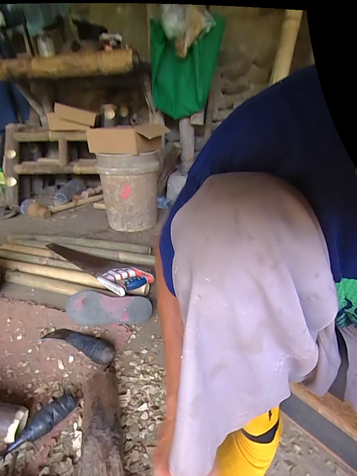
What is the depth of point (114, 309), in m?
0.725
